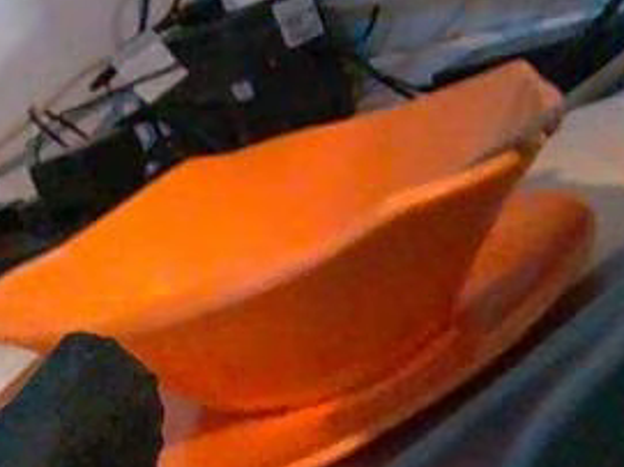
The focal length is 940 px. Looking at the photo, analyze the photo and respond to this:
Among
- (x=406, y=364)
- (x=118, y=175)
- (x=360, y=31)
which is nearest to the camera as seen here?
(x=406, y=364)

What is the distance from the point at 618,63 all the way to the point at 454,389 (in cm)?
31.3

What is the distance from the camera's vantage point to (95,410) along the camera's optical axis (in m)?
0.085

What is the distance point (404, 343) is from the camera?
0.861 feet

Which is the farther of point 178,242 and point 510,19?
point 510,19

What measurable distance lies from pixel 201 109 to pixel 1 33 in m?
0.212

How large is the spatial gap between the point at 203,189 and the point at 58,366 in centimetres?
30.5

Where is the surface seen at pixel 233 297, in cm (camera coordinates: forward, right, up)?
(21.4, -1.8, -1.5)

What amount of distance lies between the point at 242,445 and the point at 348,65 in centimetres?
52.7

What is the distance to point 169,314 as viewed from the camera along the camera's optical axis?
221 millimetres

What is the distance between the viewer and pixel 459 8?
2.163 ft

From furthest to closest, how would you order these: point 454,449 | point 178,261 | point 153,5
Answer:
1. point 153,5
2. point 178,261
3. point 454,449

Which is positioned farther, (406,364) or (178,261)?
(178,261)

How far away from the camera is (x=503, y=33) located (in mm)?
632

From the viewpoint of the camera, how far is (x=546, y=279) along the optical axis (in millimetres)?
278

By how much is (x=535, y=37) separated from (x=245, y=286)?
0.425 meters

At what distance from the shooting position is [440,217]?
0.729ft

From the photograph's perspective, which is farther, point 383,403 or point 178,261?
point 178,261

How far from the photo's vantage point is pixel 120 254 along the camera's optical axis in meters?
0.364

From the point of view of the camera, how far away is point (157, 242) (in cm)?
37.5

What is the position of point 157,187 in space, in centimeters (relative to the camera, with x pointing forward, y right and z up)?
(39.3, -6.4, 1.8)

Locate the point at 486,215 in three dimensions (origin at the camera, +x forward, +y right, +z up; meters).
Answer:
(0.240, 0.046, 0.004)

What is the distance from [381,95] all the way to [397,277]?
1.695 ft
